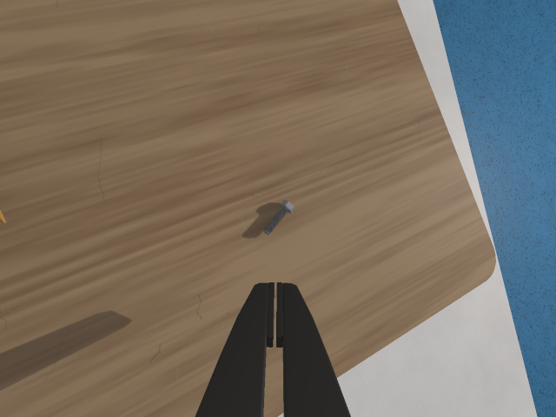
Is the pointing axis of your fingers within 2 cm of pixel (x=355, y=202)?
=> no
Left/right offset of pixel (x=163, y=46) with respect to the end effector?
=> left 5.3 cm
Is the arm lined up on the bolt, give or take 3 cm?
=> yes
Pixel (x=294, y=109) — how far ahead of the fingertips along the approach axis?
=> 7.3 cm
